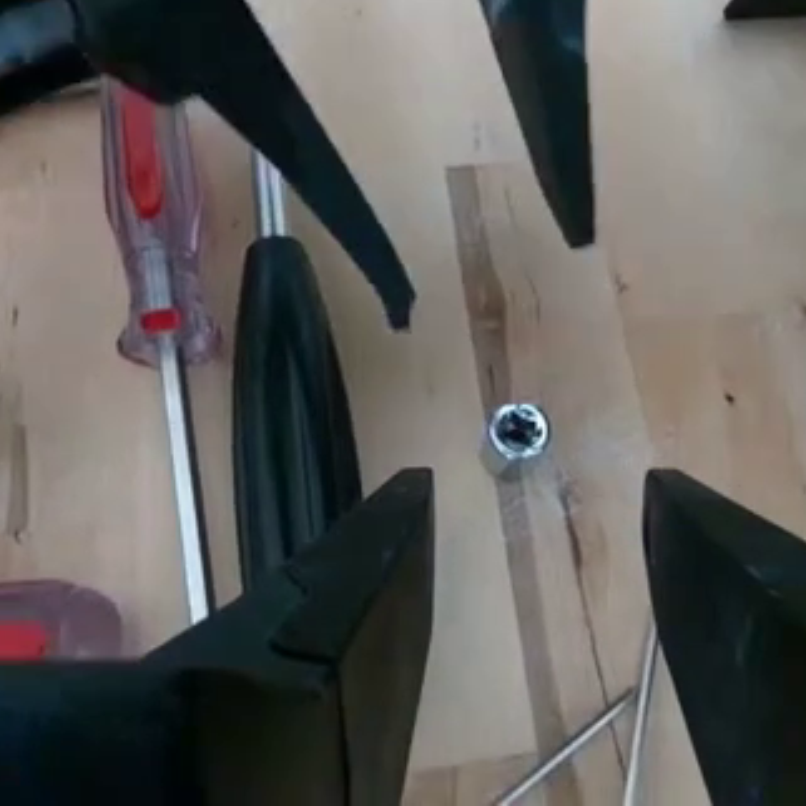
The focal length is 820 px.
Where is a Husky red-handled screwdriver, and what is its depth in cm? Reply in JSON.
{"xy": [151, 187], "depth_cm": 21.1}
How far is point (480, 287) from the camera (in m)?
0.235
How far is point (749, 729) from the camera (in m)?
0.076
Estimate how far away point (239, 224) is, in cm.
23.5
